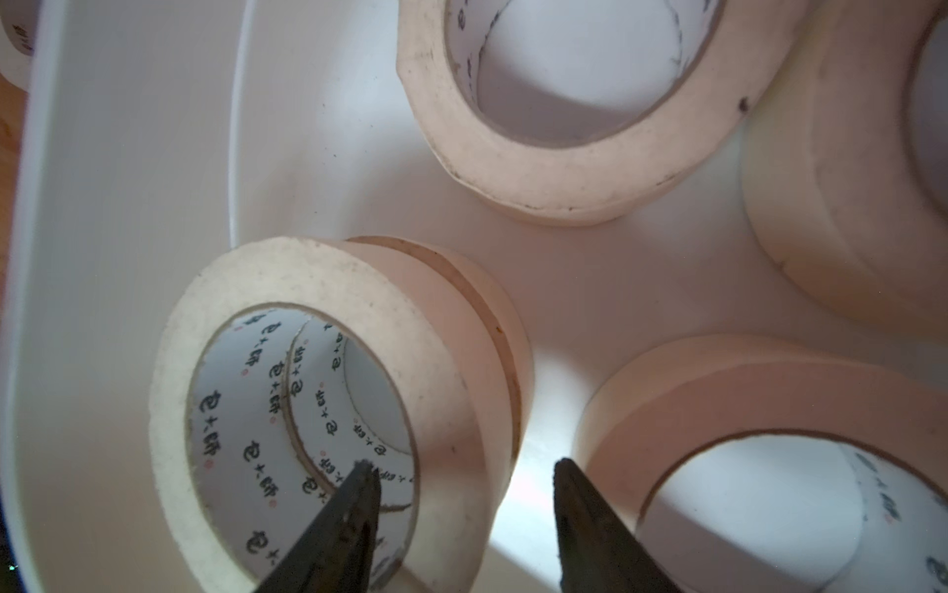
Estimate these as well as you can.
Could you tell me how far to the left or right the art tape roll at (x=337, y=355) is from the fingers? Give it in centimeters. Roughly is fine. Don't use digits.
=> Six centimetres to the left
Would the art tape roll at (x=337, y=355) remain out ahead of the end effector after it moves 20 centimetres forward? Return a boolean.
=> False
